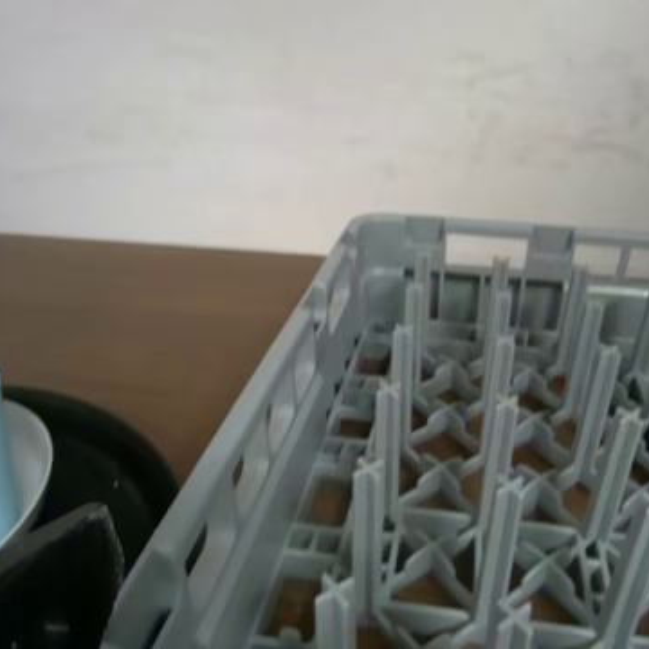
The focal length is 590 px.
If the robot was trying to centre the pale round plate seen at (31,447), did its aim overshoot to the left? Format: JSON
Answer: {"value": "no"}
Would someone who claims the pale round plate seen at (31,447) lies left of the image centre be mistaken? Format: JSON
Answer: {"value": "no"}
